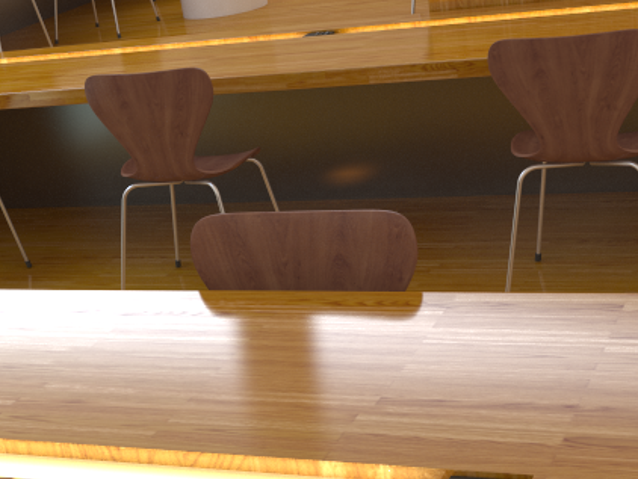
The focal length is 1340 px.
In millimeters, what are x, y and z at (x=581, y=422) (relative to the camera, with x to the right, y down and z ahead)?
(294, 207, 1530)

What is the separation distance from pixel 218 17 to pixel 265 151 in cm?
207

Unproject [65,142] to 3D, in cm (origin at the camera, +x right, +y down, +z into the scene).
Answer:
(-95, -36, 497)

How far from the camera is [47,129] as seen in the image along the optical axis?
4.98m

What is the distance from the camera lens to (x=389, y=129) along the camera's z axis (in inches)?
177

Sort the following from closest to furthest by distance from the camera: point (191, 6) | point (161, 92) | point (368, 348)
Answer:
point (368, 348), point (161, 92), point (191, 6)

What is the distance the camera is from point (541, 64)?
3.23 m

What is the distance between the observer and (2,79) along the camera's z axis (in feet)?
14.4

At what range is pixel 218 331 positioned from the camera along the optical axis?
6.39 ft

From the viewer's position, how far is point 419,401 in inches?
64.5

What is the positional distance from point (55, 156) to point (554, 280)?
2.16m

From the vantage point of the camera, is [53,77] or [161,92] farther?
[53,77]

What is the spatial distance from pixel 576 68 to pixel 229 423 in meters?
1.82

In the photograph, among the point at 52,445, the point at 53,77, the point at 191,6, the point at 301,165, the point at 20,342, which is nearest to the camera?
the point at 52,445

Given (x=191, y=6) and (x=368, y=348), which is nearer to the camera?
(x=368, y=348)

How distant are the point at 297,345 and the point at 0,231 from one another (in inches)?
127

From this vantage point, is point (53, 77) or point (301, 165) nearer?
point (53, 77)

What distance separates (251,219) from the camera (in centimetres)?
218

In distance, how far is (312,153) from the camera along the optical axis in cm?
462

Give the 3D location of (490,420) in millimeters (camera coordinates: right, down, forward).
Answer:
(198, 210, 1564)

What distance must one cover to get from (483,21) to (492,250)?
678 millimetres

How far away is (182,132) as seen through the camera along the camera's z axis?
362 centimetres

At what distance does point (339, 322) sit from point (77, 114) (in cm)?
318
